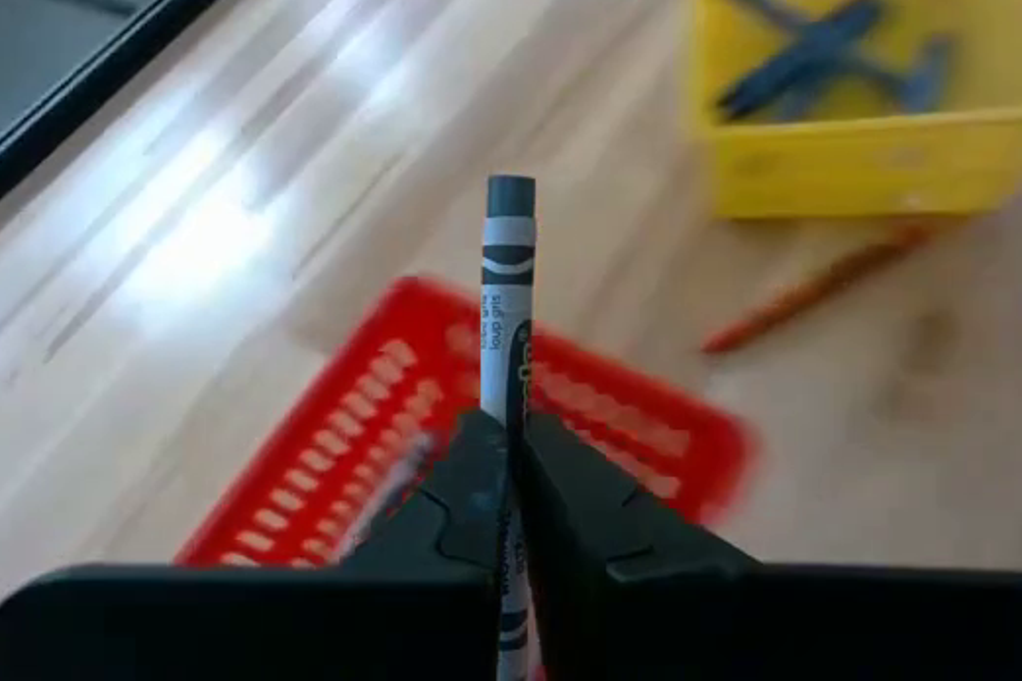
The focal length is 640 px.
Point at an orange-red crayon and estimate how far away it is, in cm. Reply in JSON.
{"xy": [883, 252], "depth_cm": 21.9}
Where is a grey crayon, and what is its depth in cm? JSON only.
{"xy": [509, 265], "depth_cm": 10.3}
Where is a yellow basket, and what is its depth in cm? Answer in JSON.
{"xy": [862, 161], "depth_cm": 20.1}
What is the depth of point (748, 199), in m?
0.228
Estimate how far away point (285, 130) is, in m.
0.349
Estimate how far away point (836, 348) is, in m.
0.210
